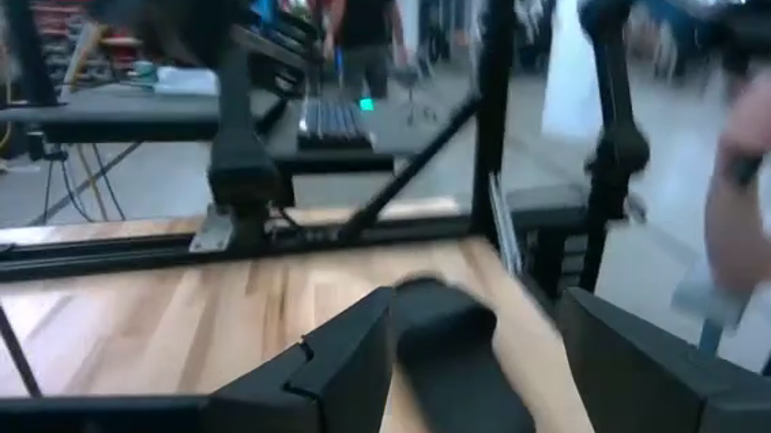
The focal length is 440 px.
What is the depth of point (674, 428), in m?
0.063
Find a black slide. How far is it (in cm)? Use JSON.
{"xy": [473, 409], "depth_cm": 38.6}
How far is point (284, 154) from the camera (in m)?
0.868
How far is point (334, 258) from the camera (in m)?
0.676
